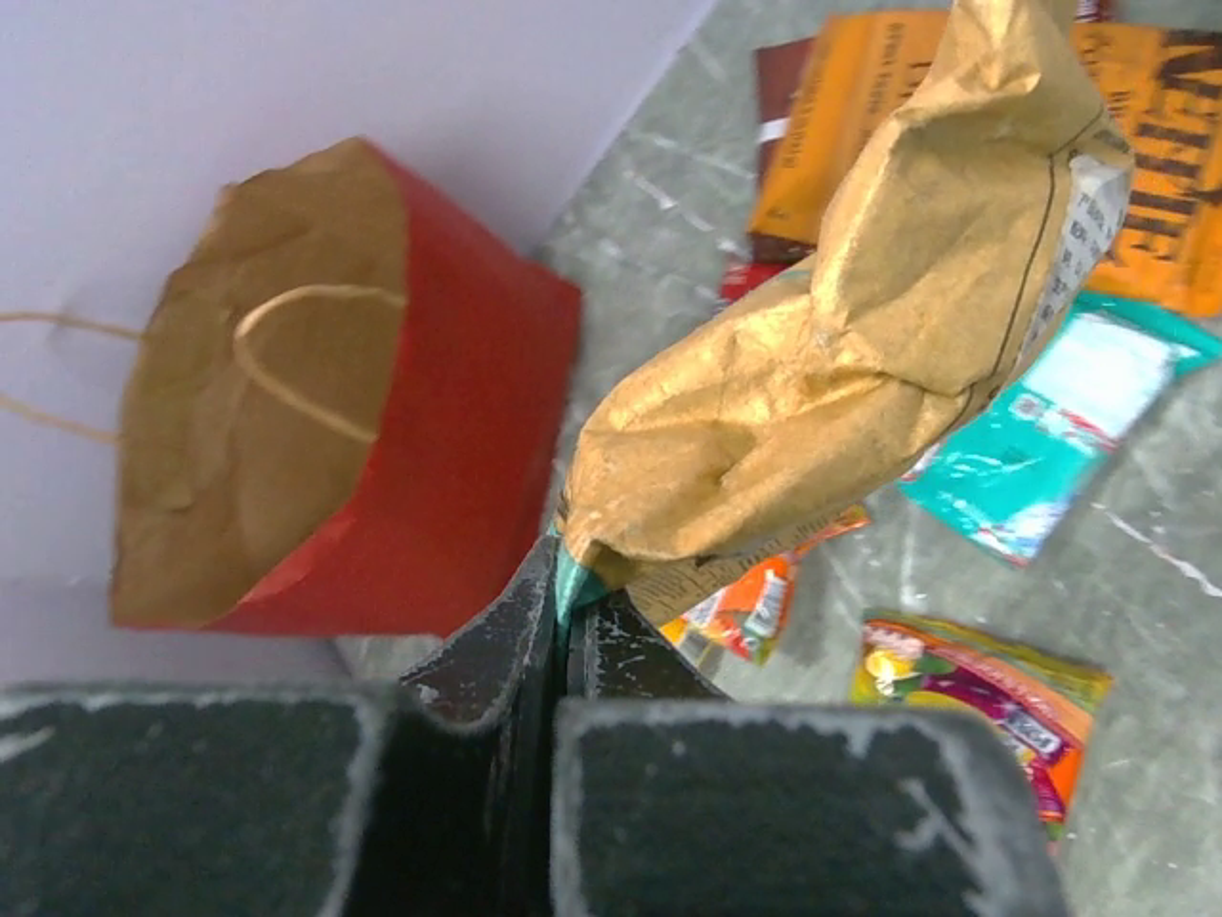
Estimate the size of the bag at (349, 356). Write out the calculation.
Actual span ≈ 29.3 cm
Edge pixels: (334, 633), (361, 141)
Apparent span = √((361 − 334)² + (633 − 141)²) = 493 px
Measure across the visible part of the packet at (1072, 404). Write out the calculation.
Actual span ≈ 16.9 cm
Edge pixels: (956, 530), (1160, 310)
Apparent span = √((1160 − 956)² + (530 − 310)²) = 300 px
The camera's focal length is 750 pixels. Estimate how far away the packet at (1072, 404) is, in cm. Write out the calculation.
Distance = focal length × actual span / apparent span = 750 × 16.9 / 300 = 42.2 cm
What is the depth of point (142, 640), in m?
0.609
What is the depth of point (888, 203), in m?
0.112
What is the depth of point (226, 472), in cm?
53.3
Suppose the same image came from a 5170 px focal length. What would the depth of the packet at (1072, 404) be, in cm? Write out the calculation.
Distance = focal length × actual span / apparent span = 5170 × 16.9 / 300 = 291.2 cm
